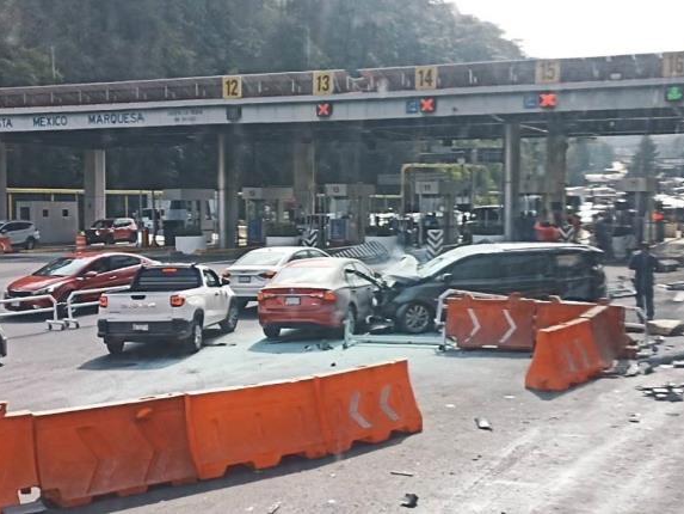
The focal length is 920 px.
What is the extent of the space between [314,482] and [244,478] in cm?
59

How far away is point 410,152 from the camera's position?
148 feet

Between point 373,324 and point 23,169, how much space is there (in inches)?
1184

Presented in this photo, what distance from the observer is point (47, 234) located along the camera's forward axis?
4044cm

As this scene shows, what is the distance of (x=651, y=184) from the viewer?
12.9 m

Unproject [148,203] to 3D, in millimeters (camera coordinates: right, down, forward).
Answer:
(-11300, -3104, 53666)

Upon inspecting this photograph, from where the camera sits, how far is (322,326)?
14.6 metres

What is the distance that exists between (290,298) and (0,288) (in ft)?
32.4

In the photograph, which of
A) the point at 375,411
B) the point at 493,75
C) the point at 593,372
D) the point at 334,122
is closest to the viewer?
the point at 375,411

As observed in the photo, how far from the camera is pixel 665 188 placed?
11156 mm

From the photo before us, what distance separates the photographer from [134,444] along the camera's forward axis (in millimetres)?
7098

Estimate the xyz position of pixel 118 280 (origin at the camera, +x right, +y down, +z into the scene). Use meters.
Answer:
(-4.73, 0.49, 19.46)

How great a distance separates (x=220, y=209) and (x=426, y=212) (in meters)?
9.94

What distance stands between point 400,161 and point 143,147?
13631 mm

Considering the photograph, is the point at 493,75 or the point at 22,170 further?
the point at 22,170

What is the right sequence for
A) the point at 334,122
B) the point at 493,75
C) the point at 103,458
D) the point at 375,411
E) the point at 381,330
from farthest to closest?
1. the point at 334,122
2. the point at 493,75
3. the point at 381,330
4. the point at 375,411
5. the point at 103,458

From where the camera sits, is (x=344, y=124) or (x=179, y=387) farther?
(x=344, y=124)

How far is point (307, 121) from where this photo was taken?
3475 cm

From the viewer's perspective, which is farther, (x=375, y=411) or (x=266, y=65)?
(x=266, y=65)

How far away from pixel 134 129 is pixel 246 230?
7088 mm

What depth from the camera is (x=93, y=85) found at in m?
35.2

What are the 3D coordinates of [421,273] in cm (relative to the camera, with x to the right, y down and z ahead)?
(138, 28, 1586)

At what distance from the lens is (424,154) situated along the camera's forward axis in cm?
4251
